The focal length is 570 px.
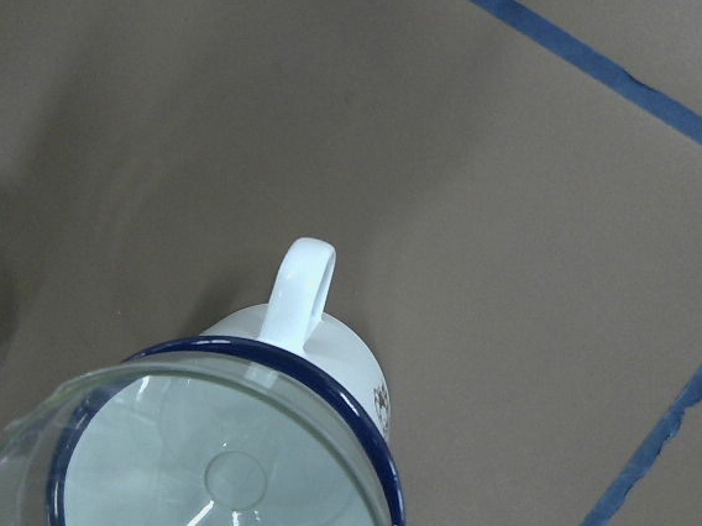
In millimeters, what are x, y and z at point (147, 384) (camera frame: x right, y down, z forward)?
(-64, 38, 180)

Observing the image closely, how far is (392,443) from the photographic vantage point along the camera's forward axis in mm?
266

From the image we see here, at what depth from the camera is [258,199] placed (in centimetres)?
25.8

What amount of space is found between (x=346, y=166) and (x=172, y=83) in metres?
0.087

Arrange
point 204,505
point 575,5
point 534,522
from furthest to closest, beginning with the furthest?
1. point 534,522
2. point 575,5
3. point 204,505

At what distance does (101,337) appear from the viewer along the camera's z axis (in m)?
0.272

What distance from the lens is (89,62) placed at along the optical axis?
0.846 ft

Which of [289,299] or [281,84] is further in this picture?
[281,84]

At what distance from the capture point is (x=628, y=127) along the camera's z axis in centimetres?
24.1

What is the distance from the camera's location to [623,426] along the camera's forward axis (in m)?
0.256

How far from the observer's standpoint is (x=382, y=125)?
0.250m

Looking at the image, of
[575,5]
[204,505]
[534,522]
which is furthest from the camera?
[534,522]

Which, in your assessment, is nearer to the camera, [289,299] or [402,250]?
[289,299]

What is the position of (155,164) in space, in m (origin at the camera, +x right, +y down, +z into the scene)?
(-0.089, -0.045, 0.260)

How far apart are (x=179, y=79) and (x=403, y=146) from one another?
0.343 feet

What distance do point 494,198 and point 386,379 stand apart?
9.5 centimetres

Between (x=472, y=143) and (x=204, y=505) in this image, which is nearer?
(x=204, y=505)

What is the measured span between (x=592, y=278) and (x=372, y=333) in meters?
0.099

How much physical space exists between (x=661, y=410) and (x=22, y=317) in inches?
11.71

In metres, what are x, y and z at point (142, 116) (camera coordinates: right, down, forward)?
(-0.094, -0.066, 0.258)

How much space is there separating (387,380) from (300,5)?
0.170 metres

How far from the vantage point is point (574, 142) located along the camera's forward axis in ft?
0.798

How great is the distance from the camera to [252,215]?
259mm
